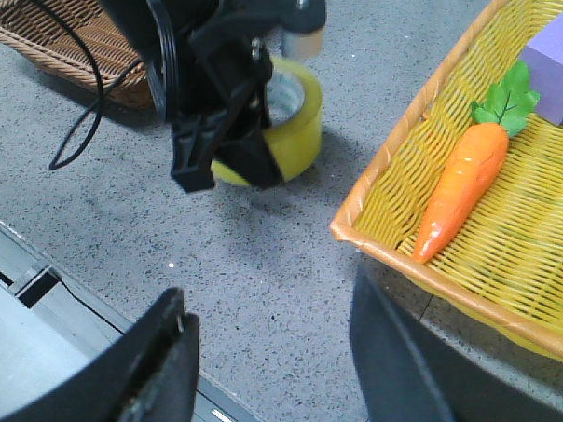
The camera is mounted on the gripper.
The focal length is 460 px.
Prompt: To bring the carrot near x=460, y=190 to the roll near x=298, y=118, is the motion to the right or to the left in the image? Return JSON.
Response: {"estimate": "left"}

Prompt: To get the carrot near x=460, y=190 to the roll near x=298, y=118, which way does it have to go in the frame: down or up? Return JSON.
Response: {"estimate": "up"}

